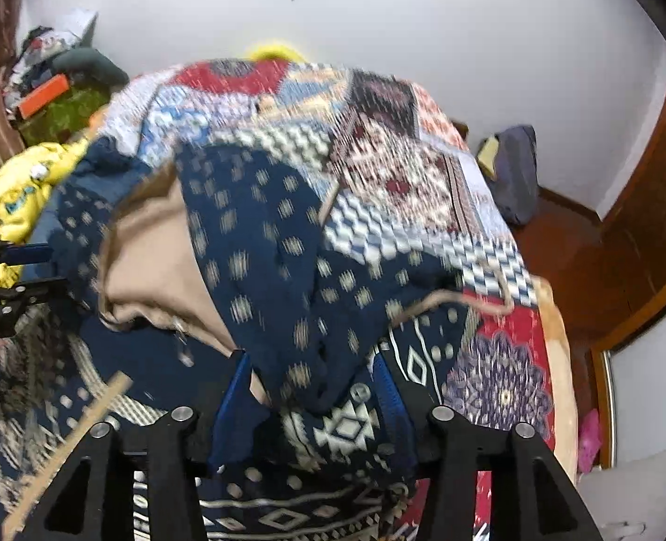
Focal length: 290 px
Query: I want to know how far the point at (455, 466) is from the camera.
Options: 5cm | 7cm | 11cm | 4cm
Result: 5cm
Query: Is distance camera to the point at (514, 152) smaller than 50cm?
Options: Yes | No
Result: No
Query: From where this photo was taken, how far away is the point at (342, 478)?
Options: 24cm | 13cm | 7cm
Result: 13cm
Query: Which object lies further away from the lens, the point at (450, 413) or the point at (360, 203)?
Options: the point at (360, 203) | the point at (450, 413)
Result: the point at (360, 203)
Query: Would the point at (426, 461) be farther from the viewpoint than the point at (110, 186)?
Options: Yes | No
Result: No
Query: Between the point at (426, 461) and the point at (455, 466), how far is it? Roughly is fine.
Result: 1cm
